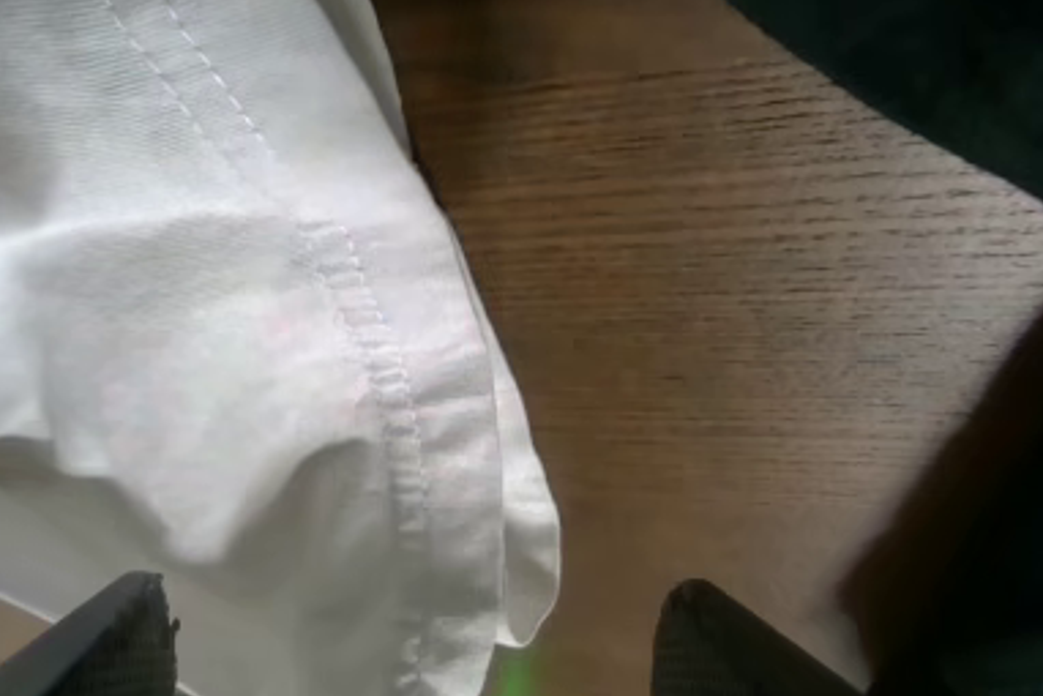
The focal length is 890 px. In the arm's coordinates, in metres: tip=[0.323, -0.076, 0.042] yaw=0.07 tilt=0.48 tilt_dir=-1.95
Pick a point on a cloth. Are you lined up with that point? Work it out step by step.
Cloth: at (12, 296)
Going straight down, the gripper lands at: (489, 288)
Error right in the image ≈ -0.074 m
Error up in the image ≈ -0.009 m
Image right, in the arm's axes = (cos(yaw), sin(yaw)) = (cos(0.07), sin(0.07)) = (0.998, 0.070)
Image up, in the arm's axes = (-sin(yaw), cos(yaw)) = (-0.070, 0.998)
Move = error right * image right + error up * image up = -0.074 * (0.998, 0.070) + (-0.009) * (-0.070, 0.998) = (-0.073, -0.014) m
Target = tip + move = (0.323, -0.076) + (-0.073, -0.014) = (0.250, -0.090) m
Distance to move = sqrt((-0.073)^2 + (-0.014)^2) = 0.074 m
Lined up (within 0.02 m)? 0.074 >= 0.02, so no
